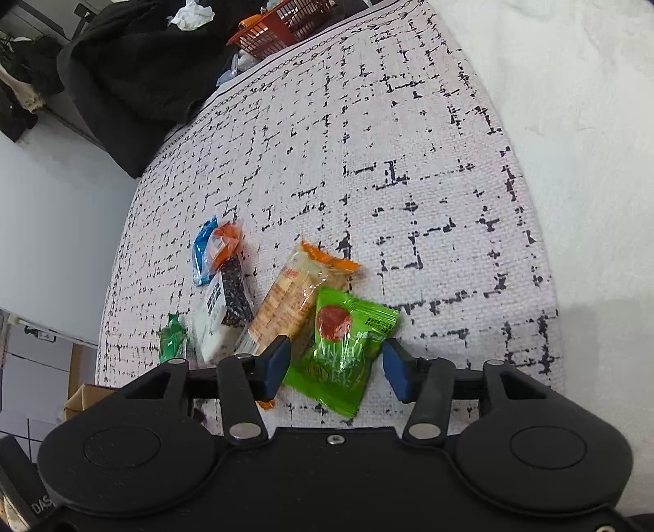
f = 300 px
### Can you tell how far the point at (115, 197) is from the camera? (in inches) Reply in plain English.
Seen from the camera, the point at (115, 197) lies at a depth of 47.8 inches.

### Am I right that the point at (193, 151) is closer to the camera than the point at (254, 491), or not? Return a boolean.
false

### Pick the nearer of the point at (565, 181) and the point at (536, 393). Reply in plain English.
Out of the point at (565, 181) and the point at (536, 393), closest to the camera is the point at (536, 393).

### Is the distance from the camera to the point at (228, 68) smaller than the distance from the camera to the point at (295, 304)? Return a boolean.
false

